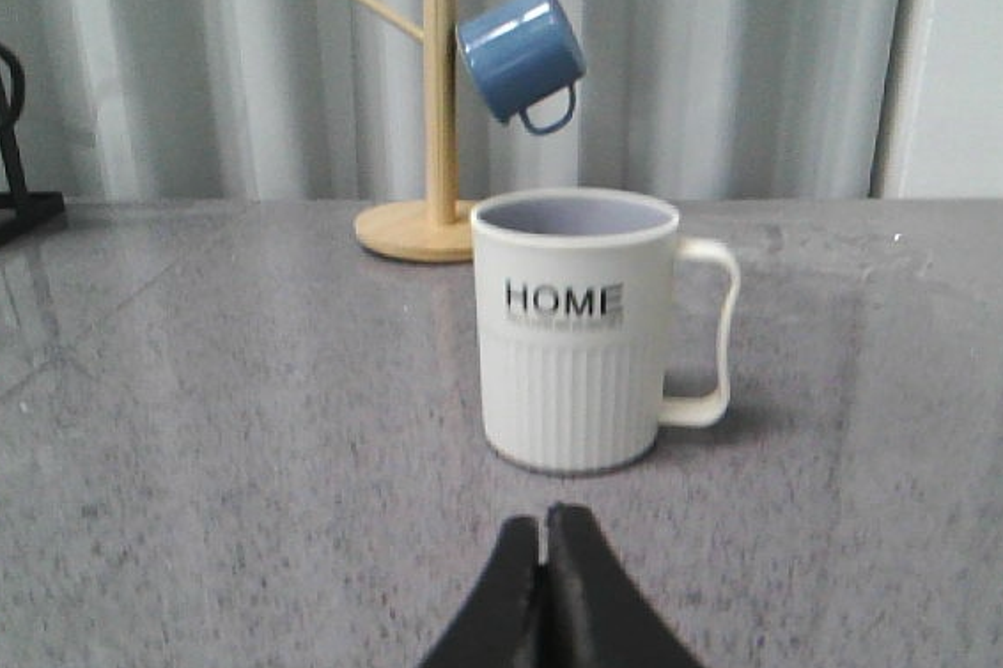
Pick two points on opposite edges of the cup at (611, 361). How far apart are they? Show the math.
Real size ≈ 11.7 cm
Edges: (602, 189), (617, 465)
Size in the image = sqrt((617 - 602)^2 + (465 - 189)^2) = 276 px
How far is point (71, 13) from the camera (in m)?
0.718
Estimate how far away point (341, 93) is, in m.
0.767
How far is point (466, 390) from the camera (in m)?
0.419
